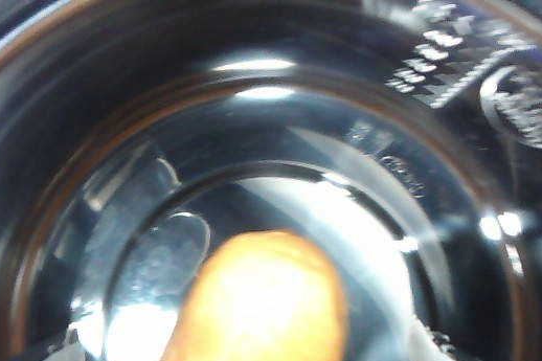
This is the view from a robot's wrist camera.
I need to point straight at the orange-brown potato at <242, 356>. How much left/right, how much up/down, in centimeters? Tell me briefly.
0.2 cm left and 0.1 cm down, roughly.
